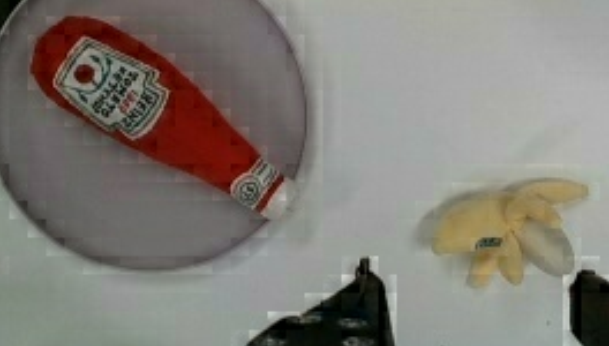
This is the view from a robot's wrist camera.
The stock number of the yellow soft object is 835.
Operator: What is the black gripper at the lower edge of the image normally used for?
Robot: The gripper is normally used for grasping and moving objects.
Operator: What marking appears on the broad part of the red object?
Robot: A white label with dark lettering
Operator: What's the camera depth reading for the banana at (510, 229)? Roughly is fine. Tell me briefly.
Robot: Approximately 56 cm.
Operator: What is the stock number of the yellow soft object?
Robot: The stock number of the yellow soft object is 835.
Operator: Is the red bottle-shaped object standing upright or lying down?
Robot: The red bottle-shaped object is lying down.
